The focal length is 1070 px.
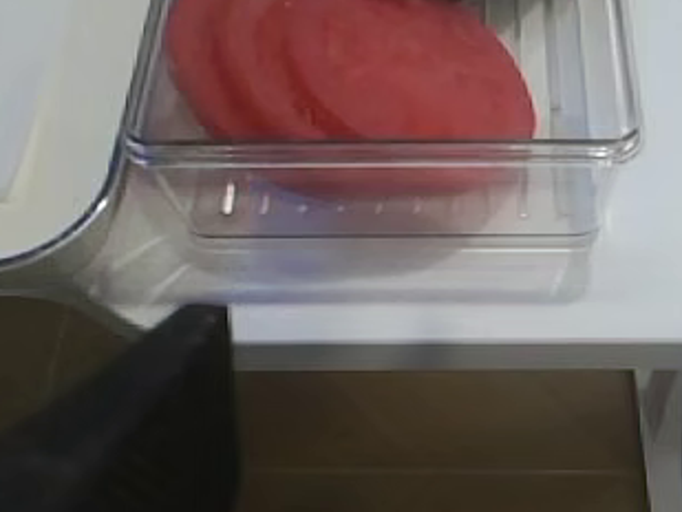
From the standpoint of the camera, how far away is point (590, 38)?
342 millimetres

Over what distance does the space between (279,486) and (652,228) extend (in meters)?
0.894

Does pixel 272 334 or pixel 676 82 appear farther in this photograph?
pixel 676 82

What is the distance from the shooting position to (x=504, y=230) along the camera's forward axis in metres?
0.309

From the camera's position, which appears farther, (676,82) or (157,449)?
(676,82)

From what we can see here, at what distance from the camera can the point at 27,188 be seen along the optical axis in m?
0.334

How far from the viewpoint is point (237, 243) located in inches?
12.45

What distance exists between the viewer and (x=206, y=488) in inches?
4.50

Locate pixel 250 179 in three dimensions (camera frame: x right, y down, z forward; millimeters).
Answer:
(-24, -20, 292)

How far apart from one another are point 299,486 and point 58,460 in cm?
109.0

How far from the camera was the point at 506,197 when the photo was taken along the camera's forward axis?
0.992 ft

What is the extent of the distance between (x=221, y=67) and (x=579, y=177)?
0.104 meters

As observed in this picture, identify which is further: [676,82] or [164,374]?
[676,82]

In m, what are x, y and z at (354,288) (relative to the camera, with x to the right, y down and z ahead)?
(0.004, 0.009, 0.309)

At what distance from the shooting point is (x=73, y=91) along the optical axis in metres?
0.353

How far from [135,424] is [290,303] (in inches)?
8.46

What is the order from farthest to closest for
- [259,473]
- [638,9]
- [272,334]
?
1. [259,473]
2. [638,9]
3. [272,334]

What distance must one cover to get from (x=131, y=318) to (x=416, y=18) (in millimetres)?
121

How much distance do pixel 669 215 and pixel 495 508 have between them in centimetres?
85.3

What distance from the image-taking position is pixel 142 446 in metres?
0.096

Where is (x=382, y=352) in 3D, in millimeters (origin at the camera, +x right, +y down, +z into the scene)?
(12, 27, 303)

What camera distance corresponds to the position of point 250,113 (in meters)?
0.286

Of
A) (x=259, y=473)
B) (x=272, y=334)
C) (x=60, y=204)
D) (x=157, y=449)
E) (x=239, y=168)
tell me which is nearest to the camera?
(x=157, y=449)
